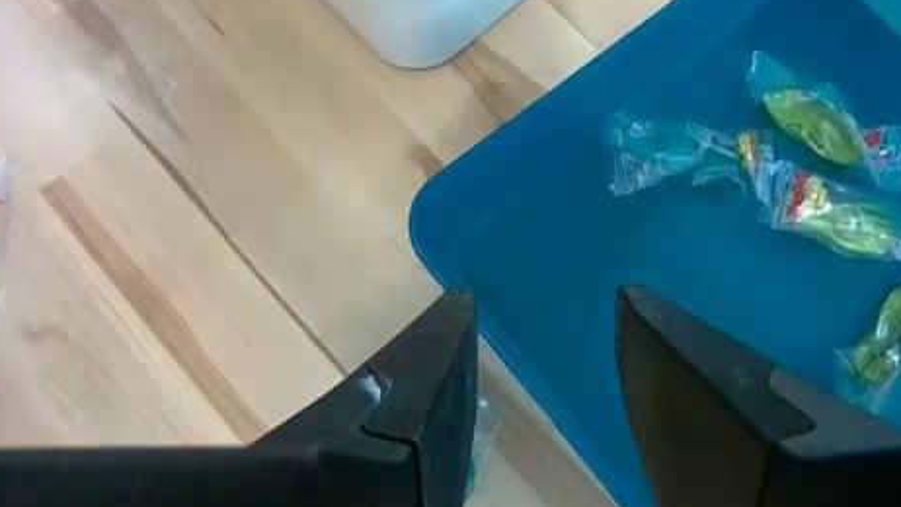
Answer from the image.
Query: Quick one: fingertip distance to the blue bin at (818, 312)?
Result: Roughly 7.7 inches.
